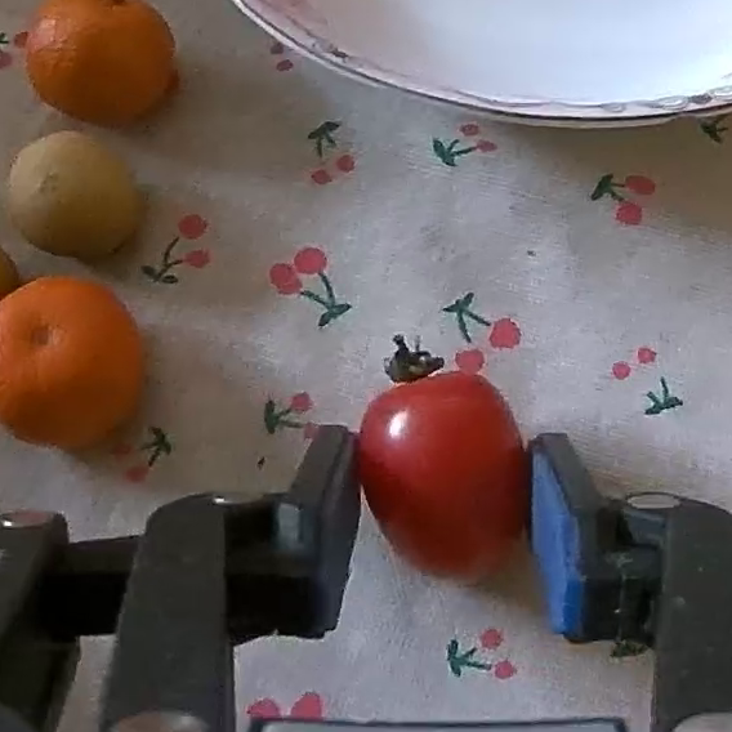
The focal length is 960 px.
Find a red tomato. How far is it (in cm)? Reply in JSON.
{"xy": [441, 474], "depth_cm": 13.5}
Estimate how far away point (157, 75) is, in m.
0.208
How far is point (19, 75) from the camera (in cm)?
22.9
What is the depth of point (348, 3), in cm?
22.3
